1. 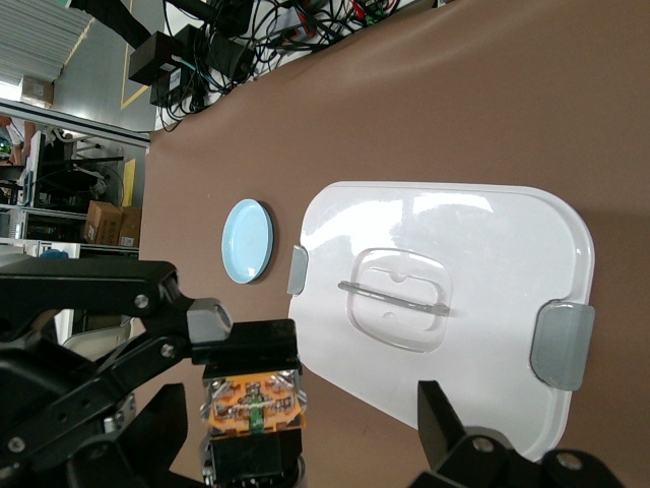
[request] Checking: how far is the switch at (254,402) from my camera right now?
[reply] About 4.6in
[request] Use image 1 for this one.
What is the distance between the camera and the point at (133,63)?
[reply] About 46.5in
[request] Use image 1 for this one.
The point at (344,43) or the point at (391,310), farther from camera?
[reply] The point at (344,43)
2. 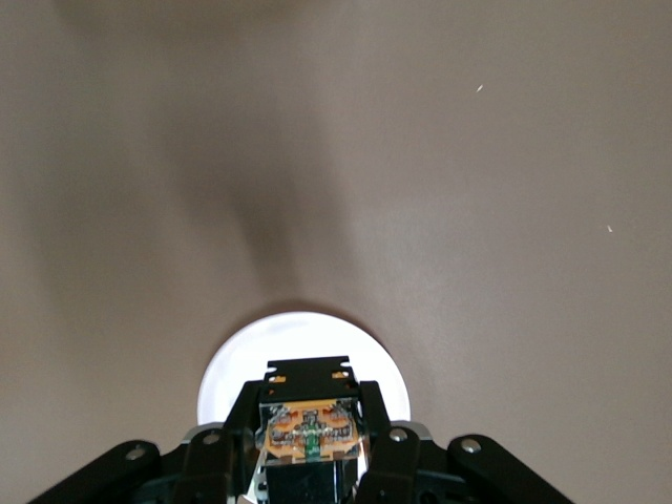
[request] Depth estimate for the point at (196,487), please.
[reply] About 3.5in
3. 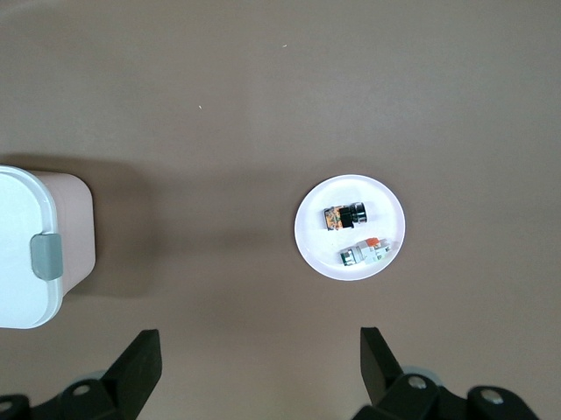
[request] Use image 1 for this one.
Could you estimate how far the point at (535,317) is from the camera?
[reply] About 12.1in
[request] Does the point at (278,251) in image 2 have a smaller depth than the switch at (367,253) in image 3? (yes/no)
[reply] Yes
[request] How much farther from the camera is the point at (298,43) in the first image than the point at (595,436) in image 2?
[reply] 16.2in
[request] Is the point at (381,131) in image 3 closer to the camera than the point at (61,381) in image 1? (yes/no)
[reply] No
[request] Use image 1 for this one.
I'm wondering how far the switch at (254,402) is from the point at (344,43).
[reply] About 28.7in
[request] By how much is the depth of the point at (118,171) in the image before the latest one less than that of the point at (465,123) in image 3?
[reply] 7.3in
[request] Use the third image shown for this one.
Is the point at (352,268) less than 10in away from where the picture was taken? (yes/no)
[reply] No
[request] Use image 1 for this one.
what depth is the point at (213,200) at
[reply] About 39.8in
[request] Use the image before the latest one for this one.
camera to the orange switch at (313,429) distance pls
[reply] About 4.9in
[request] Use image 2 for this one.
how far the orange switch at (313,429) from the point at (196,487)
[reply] About 1.7in
